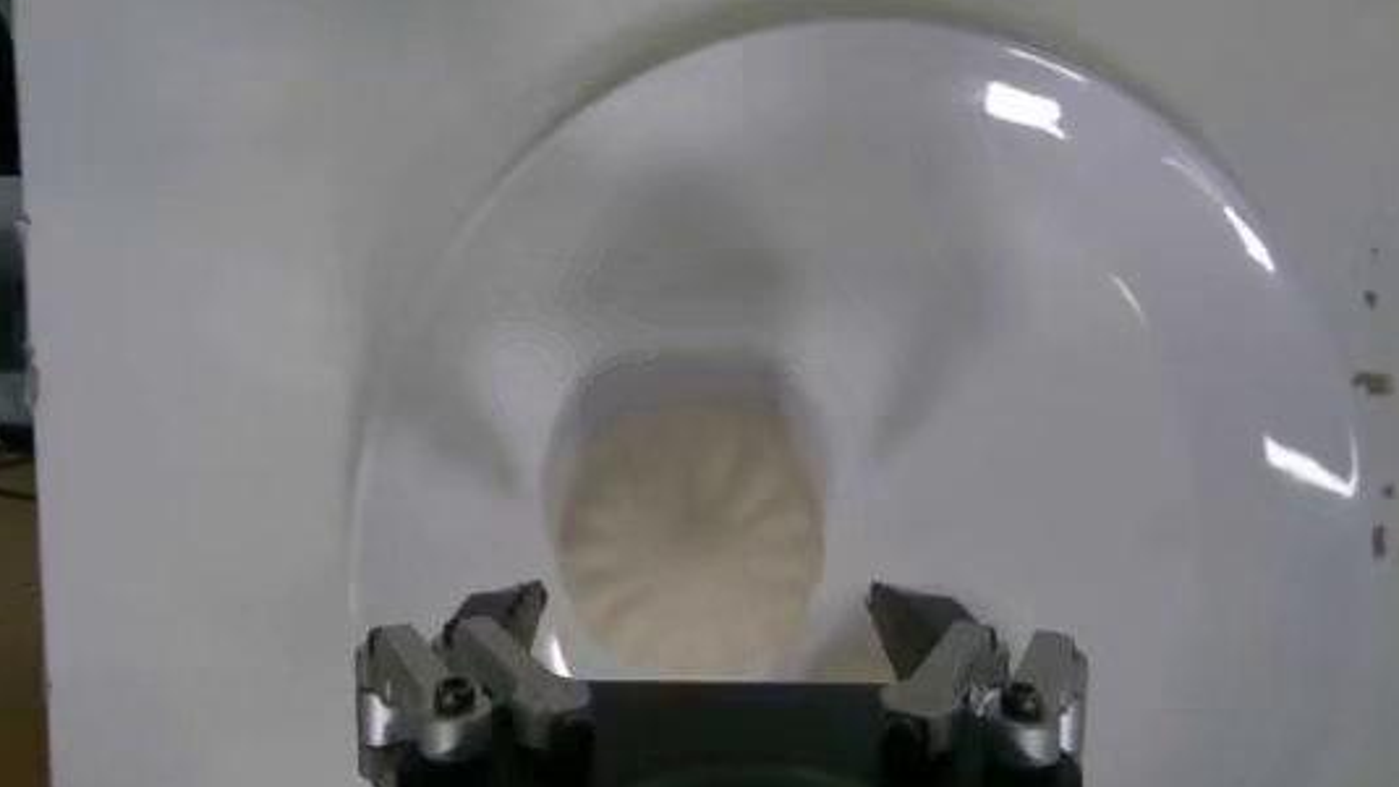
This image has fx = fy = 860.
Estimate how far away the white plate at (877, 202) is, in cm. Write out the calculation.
Real size ≈ 29.4 cm
Edge pixels: (451, 251), (1359, 562)
Size in pixels = √((1359 − 451)² + (562 − 251)²) = 960 px
Depth = focal length × real size ÷ size in pixels = 860 × 29.4 ÷ 960 = 26.3 cm
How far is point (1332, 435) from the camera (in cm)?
26.5
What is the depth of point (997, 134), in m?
0.256
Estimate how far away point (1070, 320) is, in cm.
27.5
